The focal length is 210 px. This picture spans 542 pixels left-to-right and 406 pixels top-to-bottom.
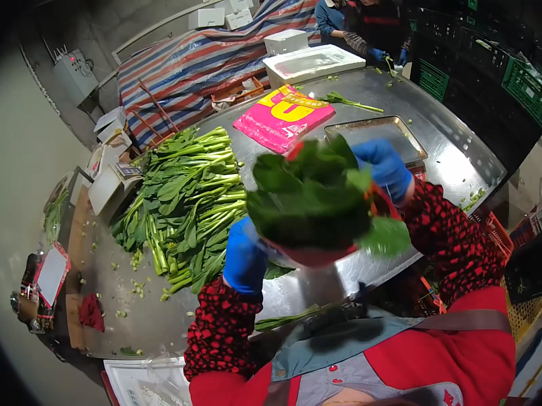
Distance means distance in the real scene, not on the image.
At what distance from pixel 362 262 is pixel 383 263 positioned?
6.3cm

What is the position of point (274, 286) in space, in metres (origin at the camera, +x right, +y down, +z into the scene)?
(0.009, 0.238, 0.560)

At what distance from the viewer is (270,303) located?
0.54 meters

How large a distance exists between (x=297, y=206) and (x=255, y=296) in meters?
0.20

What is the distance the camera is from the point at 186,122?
7.085ft

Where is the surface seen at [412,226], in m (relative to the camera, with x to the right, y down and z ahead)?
(0.181, 0.032, 0.222)

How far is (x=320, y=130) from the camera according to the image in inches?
31.54

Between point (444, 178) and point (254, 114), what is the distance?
34.85 inches

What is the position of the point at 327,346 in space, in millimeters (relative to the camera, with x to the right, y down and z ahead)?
(75, 200, 230)

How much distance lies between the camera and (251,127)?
0.90m

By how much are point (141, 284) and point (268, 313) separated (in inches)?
19.46

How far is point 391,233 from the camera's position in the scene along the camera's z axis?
14.1 centimetres

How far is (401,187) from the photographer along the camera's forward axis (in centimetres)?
20.9

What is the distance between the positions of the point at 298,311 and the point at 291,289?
0.226 feet

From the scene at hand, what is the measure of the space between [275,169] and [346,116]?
32.08 inches

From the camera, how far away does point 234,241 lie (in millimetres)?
255

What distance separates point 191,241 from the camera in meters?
0.60

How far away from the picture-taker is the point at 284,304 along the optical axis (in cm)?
53.0
